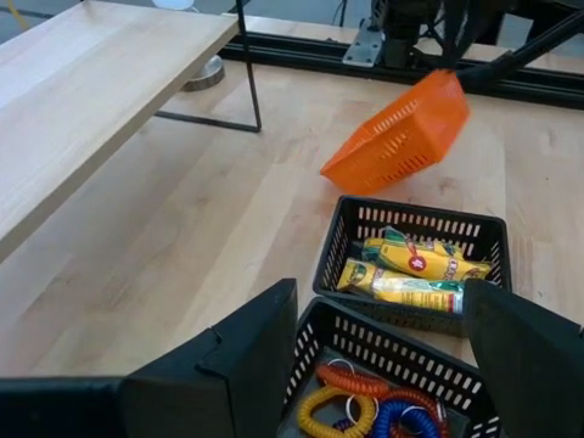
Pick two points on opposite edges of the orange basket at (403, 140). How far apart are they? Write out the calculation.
Actual span ≈ 15.7 cm
Edge pixels: (340, 187), (464, 95)
Span in pixels = √((464 - 340)² + (187 - 95)²) = 154 px
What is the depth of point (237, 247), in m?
0.403
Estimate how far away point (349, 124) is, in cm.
55.0
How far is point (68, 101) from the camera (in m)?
0.315
